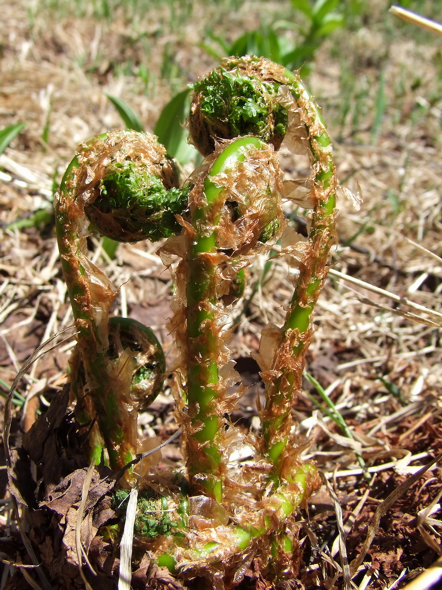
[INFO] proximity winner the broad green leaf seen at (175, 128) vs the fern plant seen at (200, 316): fern plant
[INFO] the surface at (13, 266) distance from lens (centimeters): 28.6
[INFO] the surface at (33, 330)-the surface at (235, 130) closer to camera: surface at (235, 130)
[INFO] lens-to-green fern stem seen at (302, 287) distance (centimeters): 17.9
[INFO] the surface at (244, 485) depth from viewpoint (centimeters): 18.2
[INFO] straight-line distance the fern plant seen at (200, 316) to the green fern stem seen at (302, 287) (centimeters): 2.8
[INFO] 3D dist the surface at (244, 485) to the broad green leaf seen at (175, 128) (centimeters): 16.9
